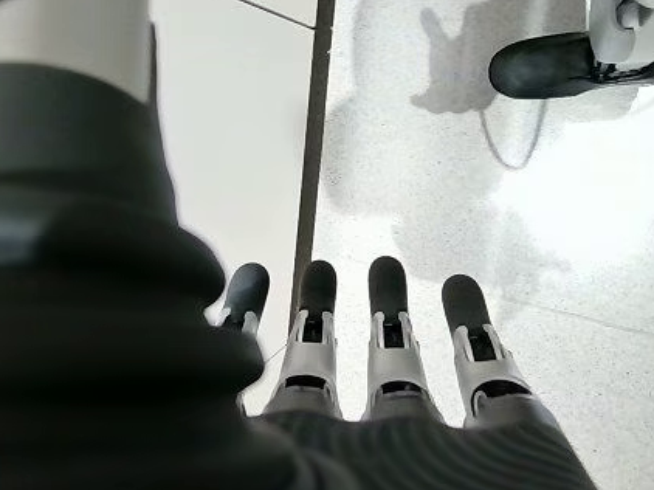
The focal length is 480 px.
Prompt: What's the camera depth reading for the spot at (578,296) (cm)?
Response: About 57 centimetres

Prompt: Calculate the distance from the spot at (296,211) to the spot at (487,157). Give it in cm.
Response: About 24 centimetres

Prompt: Quick check: how far is the spot at (600,352) from the spot at (550,158) (cm)?
Response: About 22 centimetres

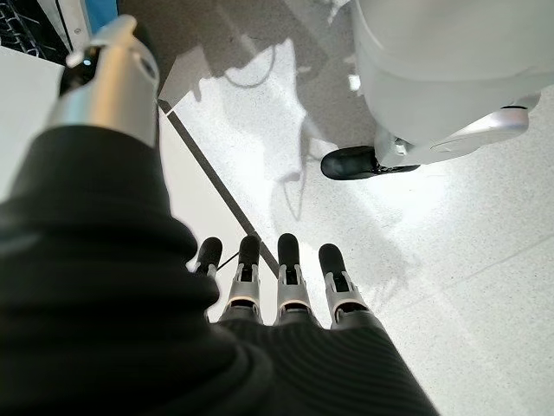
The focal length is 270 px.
Prompt: What's the camera depth reading for the spot at (463,218) (cm)?
Response: About 53 centimetres

Prompt: Calculate the distance from the spot at (478,378) to the spot at (309,209). Give it in cm.
Response: About 45 centimetres

Prompt: Quick check: how far is the spot at (271,196) from the spot at (160,34) (cm)?
Response: About 48 centimetres

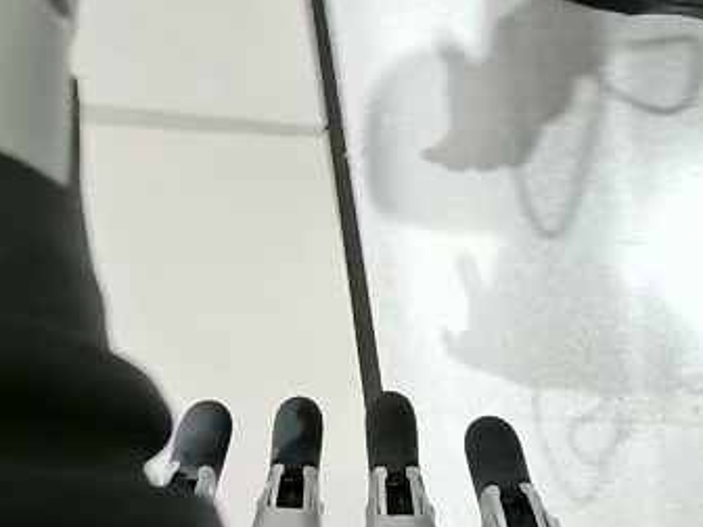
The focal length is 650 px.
Prompt: What's the camera depth reading for the spot at (141,325) (cm)?
Response: About 38 centimetres

Prompt: Calculate the distance from the spot at (321,42) to the spot at (444,392). Give it in cm.
Response: About 35 centimetres

Prompt: Quick check: how far is the spot at (572,467) from the spot at (141,325) (cm)?
Response: About 43 centimetres

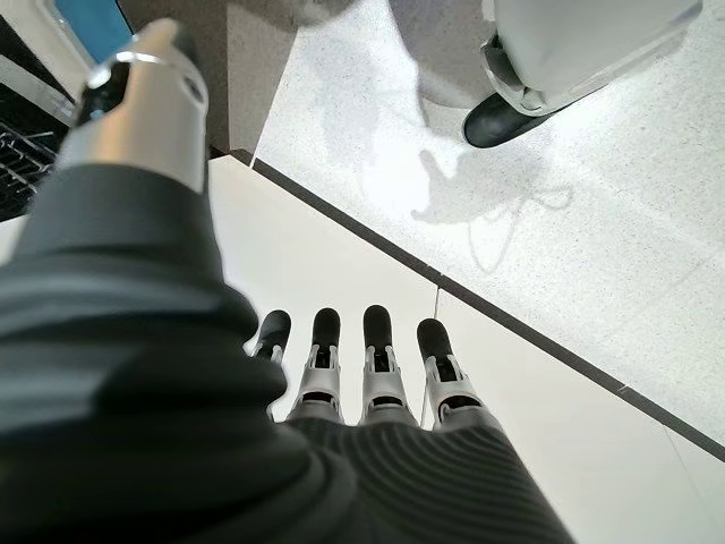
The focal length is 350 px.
Prompt: What's the camera depth reading for the spot at (411,120) (cm)?
Response: About 55 centimetres

Prompt: Calculate the distance from the spot at (704,491) to the spot at (400,203). Give it in cm.
Response: About 57 centimetres

Prompt: Quick check: how far is the spot at (659,428) from the spot at (411,120) (cm)?
Response: About 60 centimetres

